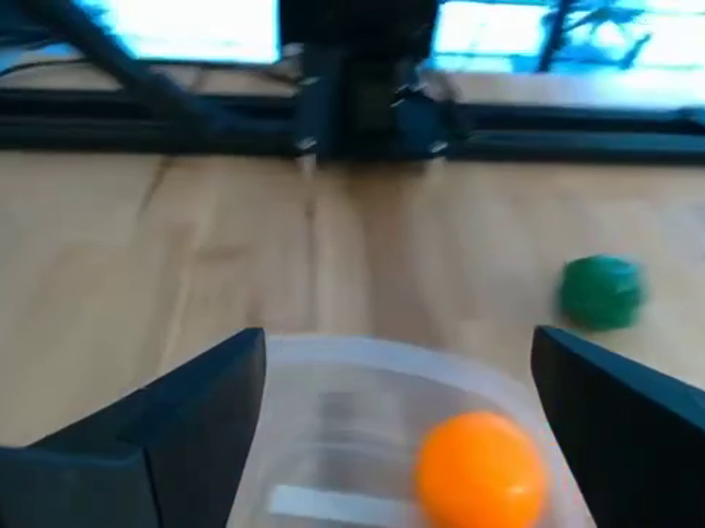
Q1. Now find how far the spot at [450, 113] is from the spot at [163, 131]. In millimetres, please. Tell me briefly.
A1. Best guess: 256 mm.

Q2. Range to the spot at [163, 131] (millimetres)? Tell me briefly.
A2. 411 mm or so.

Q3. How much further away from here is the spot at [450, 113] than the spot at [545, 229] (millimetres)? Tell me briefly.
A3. About 68 mm further away.

